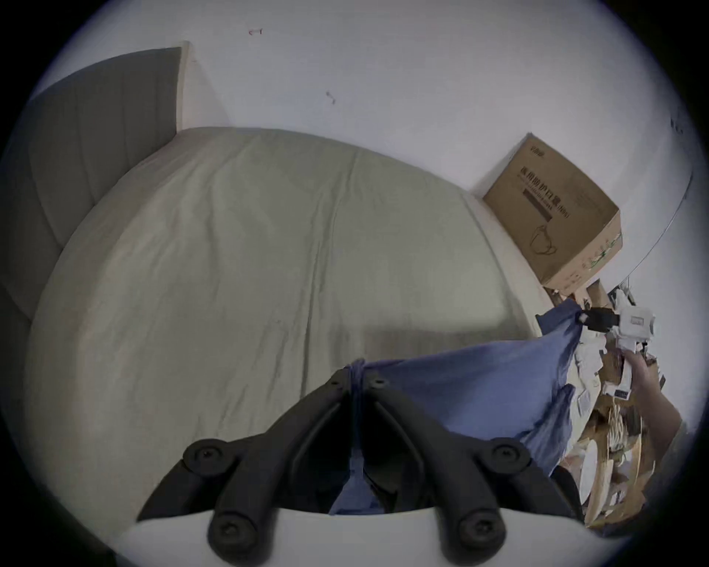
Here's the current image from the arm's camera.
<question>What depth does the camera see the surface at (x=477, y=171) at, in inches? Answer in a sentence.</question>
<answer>Measured from the camera, the surface at (x=477, y=171) is 33.6 inches away.</answer>
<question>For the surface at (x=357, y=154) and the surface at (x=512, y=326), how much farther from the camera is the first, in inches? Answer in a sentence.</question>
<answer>Seen from the camera, the surface at (x=357, y=154) lies further off than the surface at (x=512, y=326) by about 10.2 inches.</answer>
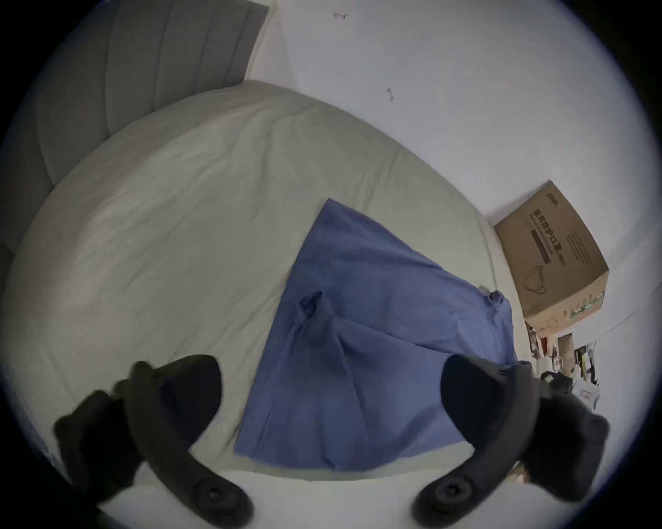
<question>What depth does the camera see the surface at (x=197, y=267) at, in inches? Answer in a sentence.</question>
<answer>Measured from the camera, the surface at (x=197, y=267) is 6.8 inches away.</answer>
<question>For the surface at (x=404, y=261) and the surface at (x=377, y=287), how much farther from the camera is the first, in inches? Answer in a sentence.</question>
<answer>Seen from the camera, the surface at (x=404, y=261) lies further off than the surface at (x=377, y=287) by about 2.0 inches.</answer>
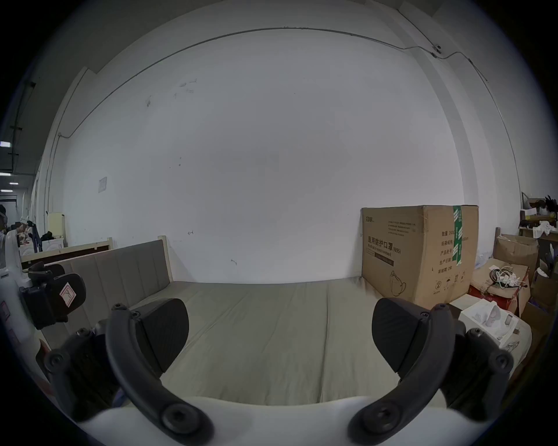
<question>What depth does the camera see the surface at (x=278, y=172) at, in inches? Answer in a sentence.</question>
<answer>Measured from the camera, the surface at (x=278, y=172) is 42.8 inches away.</answer>
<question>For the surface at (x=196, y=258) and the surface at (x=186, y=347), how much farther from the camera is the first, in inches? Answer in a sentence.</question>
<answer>Seen from the camera, the surface at (x=196, y=258) lies further off than the surface at (x=186, y=347) by about 27.4 inches.</answer>
